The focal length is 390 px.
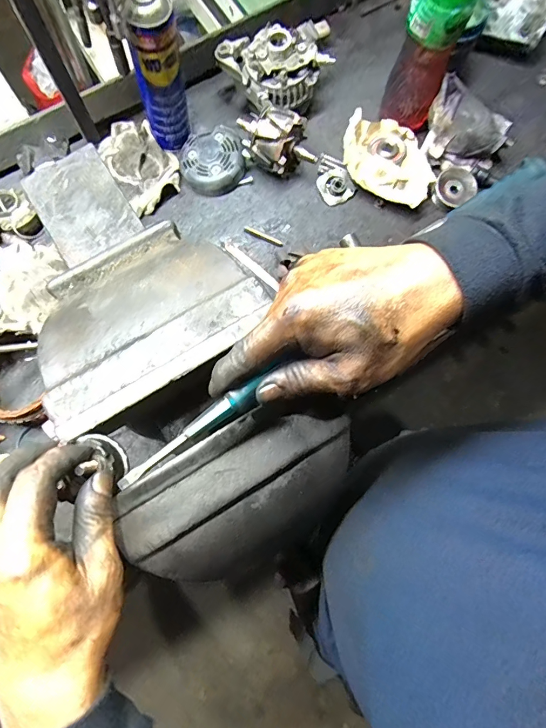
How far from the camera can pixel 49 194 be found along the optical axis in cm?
46.7

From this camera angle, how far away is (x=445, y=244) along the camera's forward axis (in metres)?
0.234

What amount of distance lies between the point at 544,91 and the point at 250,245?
2.058 feet

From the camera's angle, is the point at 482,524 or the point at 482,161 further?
the point at 482,161

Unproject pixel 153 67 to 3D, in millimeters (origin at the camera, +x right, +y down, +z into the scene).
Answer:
(-151, -370, 516)

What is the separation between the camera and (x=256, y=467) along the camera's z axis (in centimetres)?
29.3

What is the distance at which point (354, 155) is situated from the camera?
63.1cm

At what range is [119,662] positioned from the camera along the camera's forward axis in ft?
3.368

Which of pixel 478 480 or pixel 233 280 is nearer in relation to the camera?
pixel 478 480

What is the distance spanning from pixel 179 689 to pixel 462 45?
5.145ft

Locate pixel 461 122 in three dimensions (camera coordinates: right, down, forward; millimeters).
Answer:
(292, -373, 643)

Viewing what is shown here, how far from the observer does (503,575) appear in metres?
0.220

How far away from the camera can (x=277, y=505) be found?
1.004 feet

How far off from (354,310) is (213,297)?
5.70 inches

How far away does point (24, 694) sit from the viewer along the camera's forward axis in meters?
0.191

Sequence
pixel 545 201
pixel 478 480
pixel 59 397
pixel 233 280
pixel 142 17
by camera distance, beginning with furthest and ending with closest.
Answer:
1. pixel 142 17
2. pixel 233 280
3. pixel 59 397
4. pixel 478 480
5. pixel 545 201

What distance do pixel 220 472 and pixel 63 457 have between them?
0.351ft

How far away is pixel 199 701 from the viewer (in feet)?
3.425

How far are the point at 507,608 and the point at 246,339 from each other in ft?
0.690

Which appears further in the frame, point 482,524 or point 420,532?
point 420,532

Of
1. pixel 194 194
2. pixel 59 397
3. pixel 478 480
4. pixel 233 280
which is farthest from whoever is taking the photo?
pixel 194 194

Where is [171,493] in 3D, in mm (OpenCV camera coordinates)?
(-76, 97, 285)

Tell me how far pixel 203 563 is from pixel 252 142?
0.569 metres
